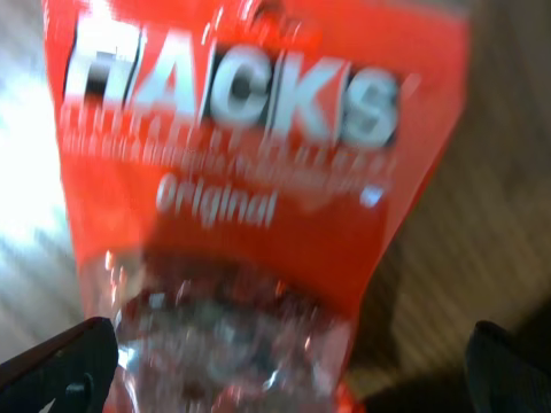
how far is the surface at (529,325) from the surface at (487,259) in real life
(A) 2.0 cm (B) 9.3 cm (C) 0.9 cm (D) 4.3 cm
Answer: D
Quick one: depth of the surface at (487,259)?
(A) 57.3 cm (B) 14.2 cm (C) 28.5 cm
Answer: B
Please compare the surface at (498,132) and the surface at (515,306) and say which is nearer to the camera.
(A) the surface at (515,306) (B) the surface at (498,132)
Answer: B
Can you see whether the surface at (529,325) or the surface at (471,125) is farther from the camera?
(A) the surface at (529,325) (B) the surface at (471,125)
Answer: A
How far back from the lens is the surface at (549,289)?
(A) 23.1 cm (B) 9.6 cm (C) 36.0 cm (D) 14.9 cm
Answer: D
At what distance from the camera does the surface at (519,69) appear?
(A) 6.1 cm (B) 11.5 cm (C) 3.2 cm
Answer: B
